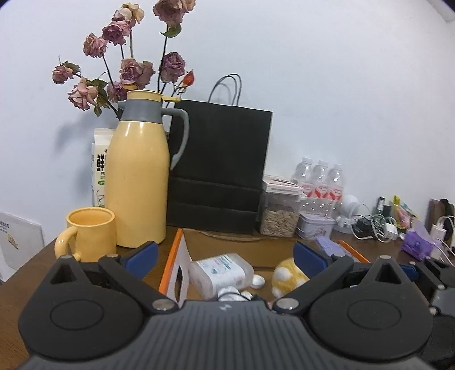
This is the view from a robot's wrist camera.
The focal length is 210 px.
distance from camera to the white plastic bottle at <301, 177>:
643 mm.
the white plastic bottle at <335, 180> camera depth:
654 mm.
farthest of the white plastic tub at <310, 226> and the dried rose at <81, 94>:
The white plastic tub.
